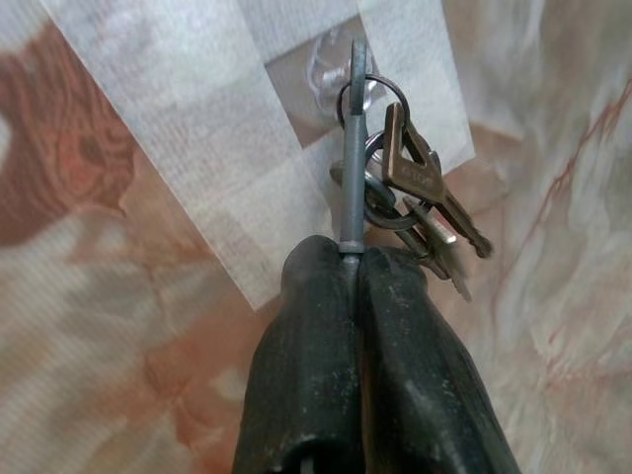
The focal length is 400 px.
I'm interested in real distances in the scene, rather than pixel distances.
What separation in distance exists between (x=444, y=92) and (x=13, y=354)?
135 mm

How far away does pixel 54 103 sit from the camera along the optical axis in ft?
0.24

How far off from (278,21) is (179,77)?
2.8 centimetres

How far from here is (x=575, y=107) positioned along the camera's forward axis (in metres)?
0.19

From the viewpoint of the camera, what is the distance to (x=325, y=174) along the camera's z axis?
11.1cm

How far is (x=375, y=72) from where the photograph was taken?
4.44 inches

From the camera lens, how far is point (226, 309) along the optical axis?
106 millimetres

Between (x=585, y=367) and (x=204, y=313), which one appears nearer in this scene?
(x=204, y=313)

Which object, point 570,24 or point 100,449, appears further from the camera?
point 570,24

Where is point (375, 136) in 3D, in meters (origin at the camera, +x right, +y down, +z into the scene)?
(0.016, -0.028, 0.111)

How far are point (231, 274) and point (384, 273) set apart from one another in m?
0.04

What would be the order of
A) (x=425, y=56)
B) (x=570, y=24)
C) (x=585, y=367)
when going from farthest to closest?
(x=585, y=367), (x=570, y=24), (x=425, y=56)

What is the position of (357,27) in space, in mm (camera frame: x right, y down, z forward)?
(10, -56, 107)

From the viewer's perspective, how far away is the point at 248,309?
11.0 cm

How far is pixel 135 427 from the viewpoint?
0.10 m

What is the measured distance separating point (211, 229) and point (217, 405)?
0.05m

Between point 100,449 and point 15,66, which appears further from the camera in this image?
point 100,449

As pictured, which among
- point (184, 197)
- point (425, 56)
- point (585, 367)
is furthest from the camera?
point (585, 367)

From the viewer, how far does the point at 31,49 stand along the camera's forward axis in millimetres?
71

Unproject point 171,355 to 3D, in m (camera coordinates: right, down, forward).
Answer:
(-0.037, 0.030, 0.101)

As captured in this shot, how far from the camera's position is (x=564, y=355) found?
0.27 meters

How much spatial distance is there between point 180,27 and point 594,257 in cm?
27.2

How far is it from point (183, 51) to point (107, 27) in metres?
0.01
